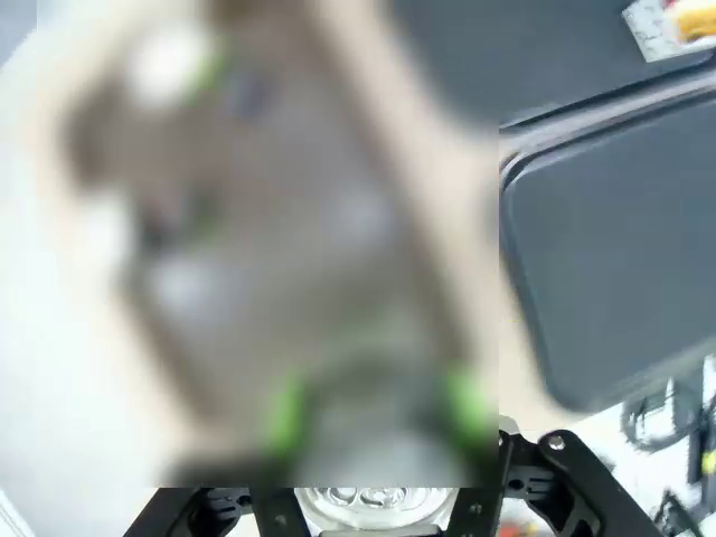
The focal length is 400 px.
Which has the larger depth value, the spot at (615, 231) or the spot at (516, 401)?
the spot at (516, 401)
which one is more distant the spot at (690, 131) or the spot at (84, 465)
the spot at (84, 465)
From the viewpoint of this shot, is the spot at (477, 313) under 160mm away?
no
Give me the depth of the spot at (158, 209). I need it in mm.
around 334mm
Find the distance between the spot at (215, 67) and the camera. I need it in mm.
around 295mm
